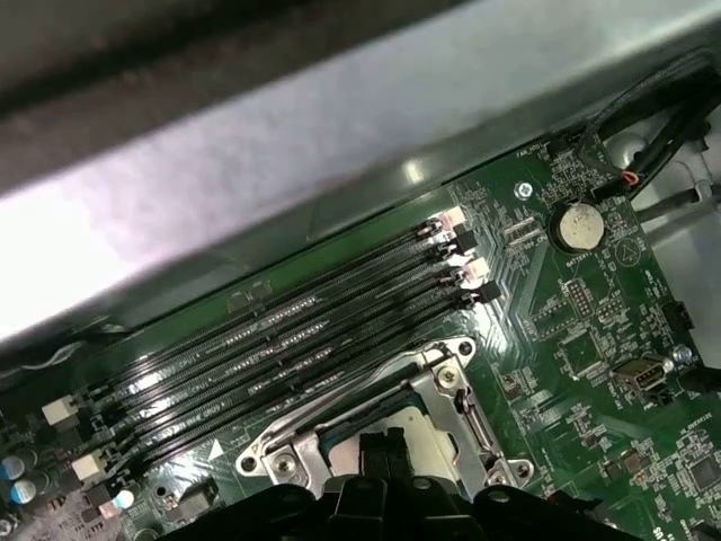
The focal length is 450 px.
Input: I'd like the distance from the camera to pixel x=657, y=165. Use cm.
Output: about 20.3 cm
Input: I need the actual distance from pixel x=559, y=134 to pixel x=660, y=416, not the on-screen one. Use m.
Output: about 0.129 m
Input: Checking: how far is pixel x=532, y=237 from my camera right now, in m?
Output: about 0.186 m
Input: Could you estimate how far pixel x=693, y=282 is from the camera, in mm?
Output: about 212 mm
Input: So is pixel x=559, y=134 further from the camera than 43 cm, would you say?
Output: no
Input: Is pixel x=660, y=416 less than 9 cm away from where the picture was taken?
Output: no
